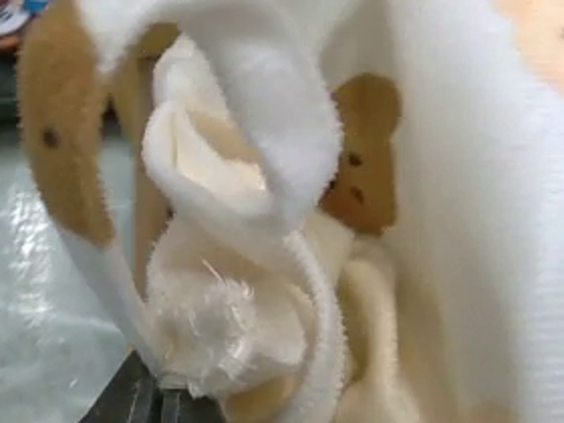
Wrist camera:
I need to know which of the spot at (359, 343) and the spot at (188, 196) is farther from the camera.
spot at (359, 343)

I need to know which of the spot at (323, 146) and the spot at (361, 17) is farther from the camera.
spot at (361, 17)

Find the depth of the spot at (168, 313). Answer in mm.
108

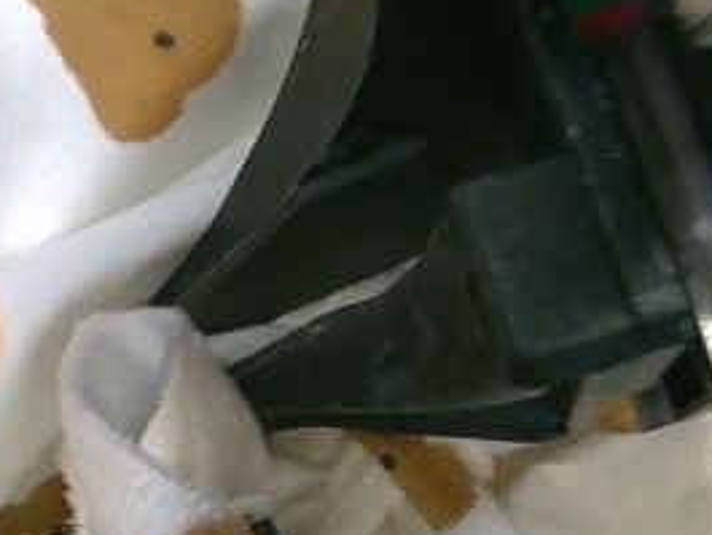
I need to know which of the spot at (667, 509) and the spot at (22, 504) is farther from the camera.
spot at (667, 509)

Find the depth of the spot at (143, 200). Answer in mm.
168

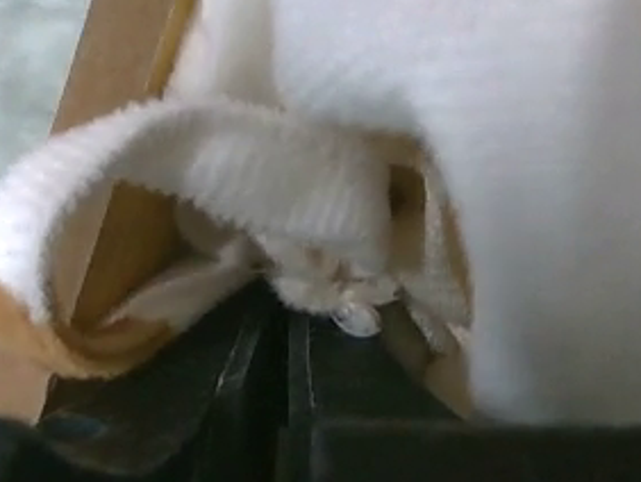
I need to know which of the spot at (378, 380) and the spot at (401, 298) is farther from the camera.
spot at (401, 298)

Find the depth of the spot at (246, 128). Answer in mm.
102

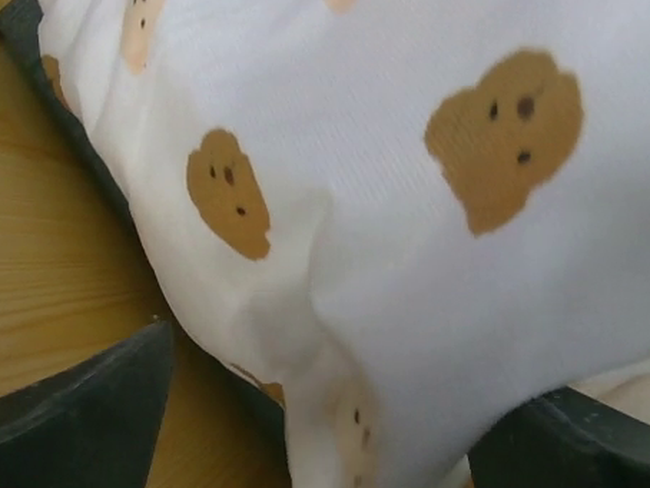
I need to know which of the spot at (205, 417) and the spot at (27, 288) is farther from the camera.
spot at (205, 417)

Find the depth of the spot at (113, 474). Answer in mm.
111

